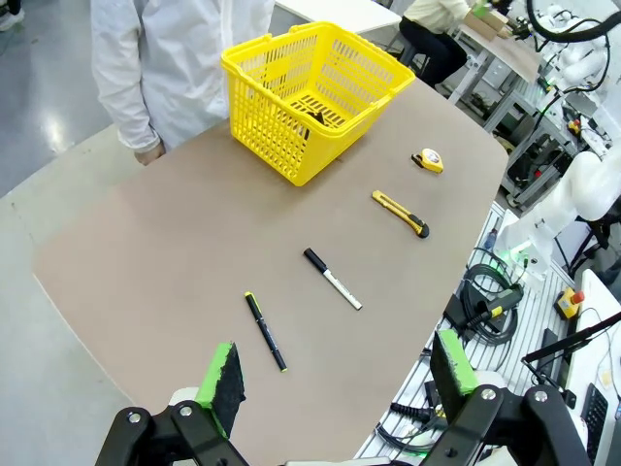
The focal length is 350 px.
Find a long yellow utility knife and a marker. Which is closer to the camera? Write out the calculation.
Long yellow utility knife: at (398, 209), depth ≈ 72.2 cm
Marker: at (309, 252), depth ≈ 60.3 cm
Depths: 60.3 < 72.2
Answer: marker
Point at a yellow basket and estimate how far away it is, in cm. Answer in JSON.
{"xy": [309, 87], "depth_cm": 82.7}
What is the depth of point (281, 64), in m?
0.67
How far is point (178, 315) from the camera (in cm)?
49.4
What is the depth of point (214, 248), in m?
0.56
